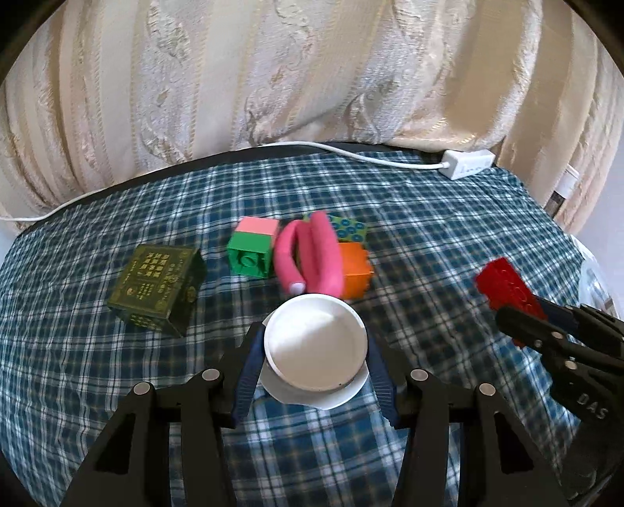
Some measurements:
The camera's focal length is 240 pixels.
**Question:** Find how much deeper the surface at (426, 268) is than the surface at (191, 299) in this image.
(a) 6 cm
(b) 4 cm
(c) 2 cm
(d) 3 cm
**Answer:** b

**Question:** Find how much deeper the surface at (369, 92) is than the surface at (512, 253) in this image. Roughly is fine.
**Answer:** 4 cm

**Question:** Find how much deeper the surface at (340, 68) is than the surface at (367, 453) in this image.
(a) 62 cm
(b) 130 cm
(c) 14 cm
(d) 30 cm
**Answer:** c

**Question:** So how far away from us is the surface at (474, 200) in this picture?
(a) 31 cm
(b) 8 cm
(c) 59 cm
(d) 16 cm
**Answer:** a

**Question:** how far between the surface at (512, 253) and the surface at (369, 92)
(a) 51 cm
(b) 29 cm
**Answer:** b

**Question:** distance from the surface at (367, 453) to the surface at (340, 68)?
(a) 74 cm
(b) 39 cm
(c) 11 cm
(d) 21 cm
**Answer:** b

